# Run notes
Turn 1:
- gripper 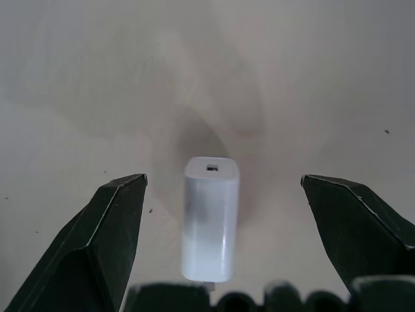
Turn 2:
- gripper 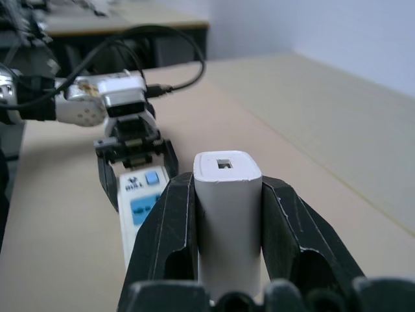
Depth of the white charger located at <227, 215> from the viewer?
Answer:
Approx. 78mm.
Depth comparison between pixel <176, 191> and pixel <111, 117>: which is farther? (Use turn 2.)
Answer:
Pixel <111, 117>.
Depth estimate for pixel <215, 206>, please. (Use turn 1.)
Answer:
Approx. 102mm.
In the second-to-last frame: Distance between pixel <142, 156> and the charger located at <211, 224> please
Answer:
Approx. 59mm.
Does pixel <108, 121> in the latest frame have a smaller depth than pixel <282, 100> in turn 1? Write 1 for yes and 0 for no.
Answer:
0
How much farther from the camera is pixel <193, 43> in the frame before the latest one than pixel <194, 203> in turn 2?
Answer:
47mm.
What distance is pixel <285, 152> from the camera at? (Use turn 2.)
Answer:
Approx. 386mm.
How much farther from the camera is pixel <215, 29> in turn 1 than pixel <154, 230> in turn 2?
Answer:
63mm.
